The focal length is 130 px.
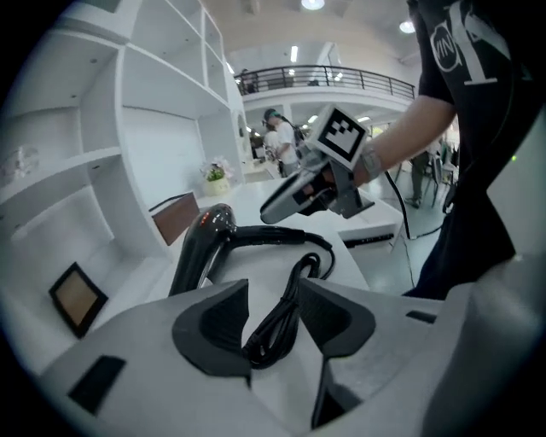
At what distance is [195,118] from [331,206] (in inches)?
37.27

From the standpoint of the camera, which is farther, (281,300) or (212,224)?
(212,224)

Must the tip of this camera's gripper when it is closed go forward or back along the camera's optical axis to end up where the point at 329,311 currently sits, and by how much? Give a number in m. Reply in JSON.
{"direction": "back", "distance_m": 0.042}

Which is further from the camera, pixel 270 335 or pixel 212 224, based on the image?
pixel 212 224

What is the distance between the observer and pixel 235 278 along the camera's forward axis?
191 millimetres

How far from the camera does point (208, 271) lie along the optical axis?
160mm

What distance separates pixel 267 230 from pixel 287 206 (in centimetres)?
7.4

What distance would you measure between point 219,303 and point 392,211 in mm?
498

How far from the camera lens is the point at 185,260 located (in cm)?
15.2

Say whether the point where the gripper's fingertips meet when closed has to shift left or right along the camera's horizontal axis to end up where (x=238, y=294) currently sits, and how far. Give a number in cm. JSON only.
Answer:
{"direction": "left", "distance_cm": 3.5}

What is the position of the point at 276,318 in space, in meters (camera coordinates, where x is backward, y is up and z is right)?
(-0.111, -0.103, 0.002)

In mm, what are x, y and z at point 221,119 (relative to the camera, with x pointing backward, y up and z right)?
(-666, 621, -335)

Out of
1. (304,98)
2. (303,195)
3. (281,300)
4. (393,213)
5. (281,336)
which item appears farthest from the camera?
(304,98)

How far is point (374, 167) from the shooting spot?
0.158 meters

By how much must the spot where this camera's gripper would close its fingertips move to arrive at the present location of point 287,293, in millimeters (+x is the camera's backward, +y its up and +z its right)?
(-29, -36, 7)

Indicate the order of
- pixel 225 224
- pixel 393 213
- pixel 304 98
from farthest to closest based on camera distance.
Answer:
pixel 304 98 → pixel 393 213 → pixel 225 224

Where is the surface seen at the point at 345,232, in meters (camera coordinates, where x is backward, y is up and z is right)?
(-0.337, -0.044, 0.202)

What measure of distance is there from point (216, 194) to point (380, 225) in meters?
0.728

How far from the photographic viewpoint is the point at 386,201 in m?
1.730

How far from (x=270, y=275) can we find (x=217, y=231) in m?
0.109

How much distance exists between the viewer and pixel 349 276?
161mm

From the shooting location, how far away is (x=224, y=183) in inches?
26.50

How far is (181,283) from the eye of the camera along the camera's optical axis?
0.130 meters

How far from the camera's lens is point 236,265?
0.217 metres

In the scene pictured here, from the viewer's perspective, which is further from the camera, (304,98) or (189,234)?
(304,98)

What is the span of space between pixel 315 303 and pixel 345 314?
3.2 cm

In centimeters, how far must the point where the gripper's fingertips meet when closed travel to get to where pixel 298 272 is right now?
6.8
